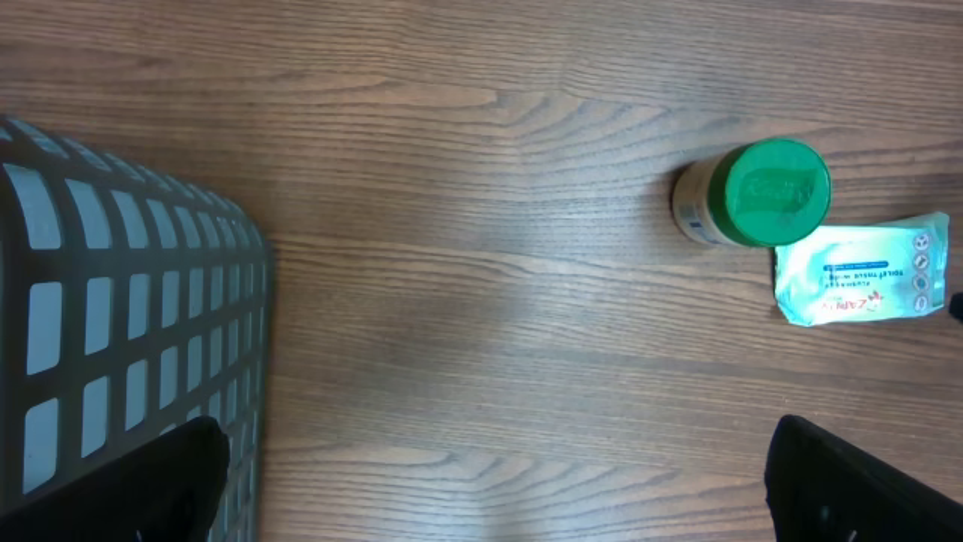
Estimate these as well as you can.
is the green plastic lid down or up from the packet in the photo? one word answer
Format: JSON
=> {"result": "up"}
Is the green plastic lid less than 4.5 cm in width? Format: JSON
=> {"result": false}
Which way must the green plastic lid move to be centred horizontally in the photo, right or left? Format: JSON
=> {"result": "left"}
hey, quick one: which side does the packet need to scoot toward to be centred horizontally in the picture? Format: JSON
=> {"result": "left"}
